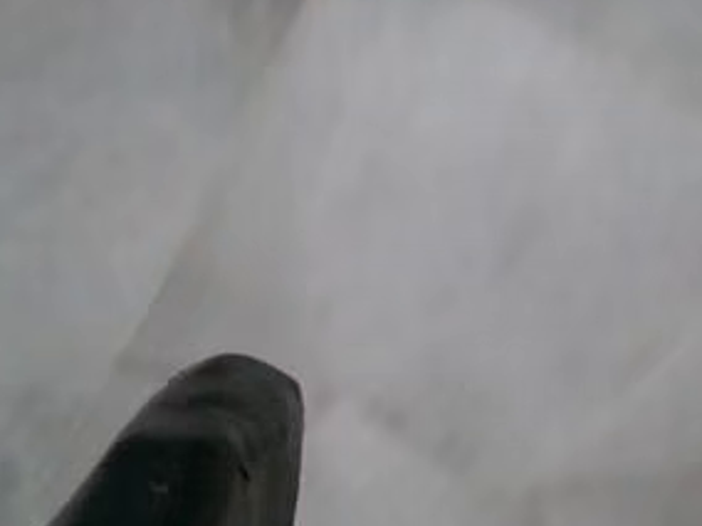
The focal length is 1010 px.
If you stretched a string from the spot at pixel (100,346) straight to the spot at pixel (80,164), how long would it be (centimeters)? Just the number. 12.5
Which is the far one, the spot at pixel (80,164) or the spot at pixel (60,524)? spot at pixel (80,164)
What's the length of the vector from the spot at pixel (280,280) to the spot at pixel (339,100) (centimeters)? Just the number. 12.5
